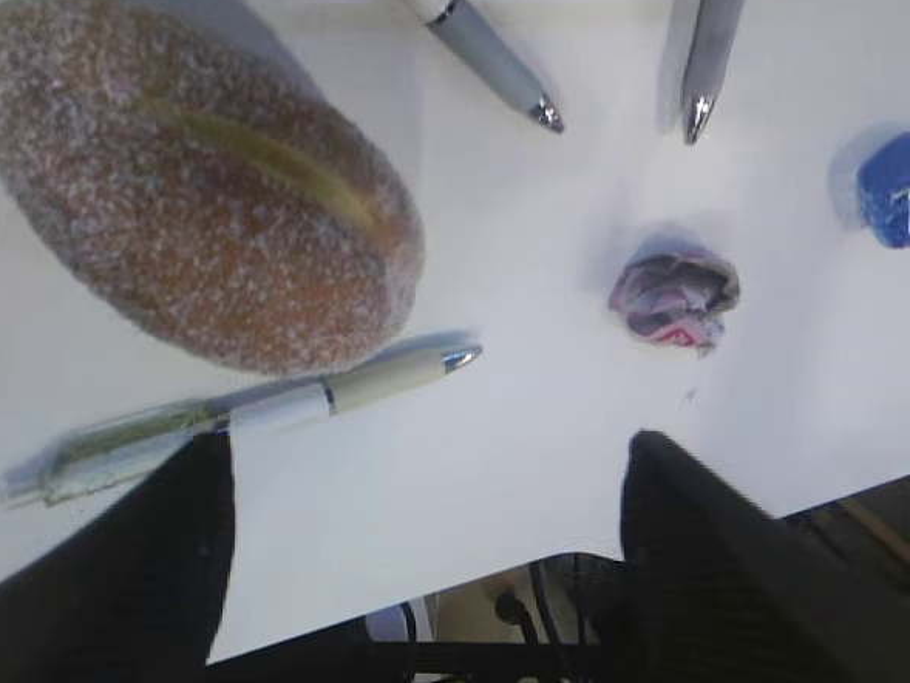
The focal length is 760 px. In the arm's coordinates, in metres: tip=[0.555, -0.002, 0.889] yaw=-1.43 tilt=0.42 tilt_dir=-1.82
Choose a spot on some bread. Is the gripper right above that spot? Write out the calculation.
Bread: pixel (215, 200)
Where the gripper would land: (337, 323)
Gap right in the image ≈ -0.022 m
Gap up in the image ≈ 0.031 m
Image right, in the arm's axes = (cos(yaw), sin(yaw)) = (cos(-1.43), sin(-1.43)) = (0.140, -0.990)
Image up, in the arm's axes = (-sin(yaw), cos(yaw)) = (0.990, 0.140)
Move = gap right × image right + gap up × image up = -0.022 × (0.140, -0.990) + 0.031 × (0.990, 0.140) = (0.028, 0.026) m
Target = tip + move = (0.555, -0.002) + (0.028, 0.026) = (0.583, 0.024) m
Length of the move = √(0.028² + 0.026²) = 0.038 m
Lined up (within 0.02 m)? 0.038 ≥ 0.02, so no
